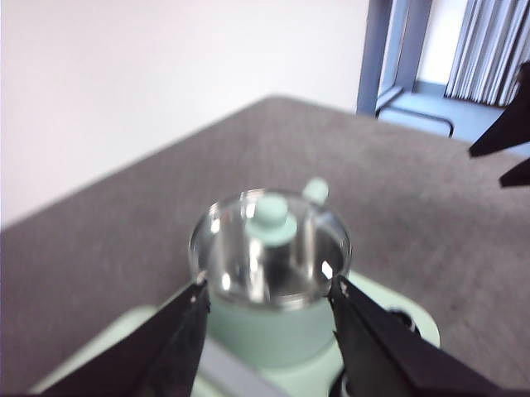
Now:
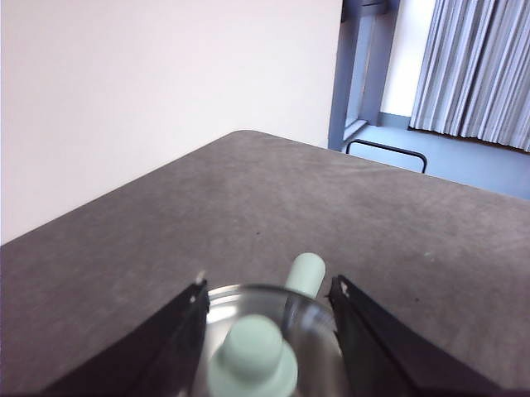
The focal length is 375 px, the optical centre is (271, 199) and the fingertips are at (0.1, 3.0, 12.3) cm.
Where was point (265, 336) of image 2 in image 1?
[277, 205]
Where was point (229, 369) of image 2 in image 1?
[256, 222]
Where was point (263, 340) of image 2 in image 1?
[276, 206]
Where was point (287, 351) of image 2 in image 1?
[291, 218]
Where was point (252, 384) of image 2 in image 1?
[269, 228]
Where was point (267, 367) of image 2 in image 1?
[277, 220]
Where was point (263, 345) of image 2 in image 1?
[275, 208]
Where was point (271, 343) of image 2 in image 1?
[280, 208]
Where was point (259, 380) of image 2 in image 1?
[273, 227]
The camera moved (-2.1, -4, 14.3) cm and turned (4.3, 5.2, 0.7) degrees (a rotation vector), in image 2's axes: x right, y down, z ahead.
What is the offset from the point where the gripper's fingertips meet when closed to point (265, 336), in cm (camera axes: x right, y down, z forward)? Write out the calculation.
Same point in image 1: (277, 205)
Lens distortion: small
Without the rotation = (277, 205) rotated by (-4.3, -5.2, -0.7) degrees = (243, 233)
Shift in y = 233 − 336 = -103 px
Pixels from centre = 233 − 199 = 34 px
Depth = (focal length × move down − pixels from centre × move ahead) / shift = (375 × (-4) − 34 × 14.3) / (-103) = (-1500 − 486.2) / (-103) = -1986.2 / (-103) = 19.3 cm
Right of the camera = (x − centre x) × depth / focal length = (265 − 271) × 19.3 / 375 = -0.3 cm
Down from the camera = (y − centre y) × depth / focal length = (336 − 199) × 19.3 / 375 = 7.1 cm
From the fingertips = (right, down, depth) − fingertips = (-0.3, 7.1, 19.3) − (0.1, 3.0, 12.3) = (-0.4, 4.1, 7.0) cm
Would closing now pinch that exact spot? no
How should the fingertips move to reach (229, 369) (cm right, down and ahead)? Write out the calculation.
Same point in image 1: (256, 222)
Lens distortion: small
Without the rotation = (256, 222) rotated by (-4.3, -5.2, -0.7) degrees = (222, 251)
Shift in y = 251 − 369 = -118 px
Pixels from centre = 251 − 199 = 52 px
Depth = (focal length × move down − pixels from centre × move ahead) / shift = (375 × (-4) − 52 × 14.3) / (-118) = (-1500 − 743.6) / (-118) = -2243.6 / (-118) = 19.0 cm
Right of the camera = (x − centre x) × depth / focal length = (229 − 271) × 19.0 / 375 = -2.1 cm
Down from the camera = (y − centre y) × depth / focal length = (369 − 199) × 19.0 / 375 = 8.6 cm
From the fingertips = (right, down, depth) − fingertips = (-2.1, 8.6, 19.0) − (0.1, 3.0, 12.3) = (-2.2, 5.6, 6.7) cm
Would closing now pinch that exact spot? no
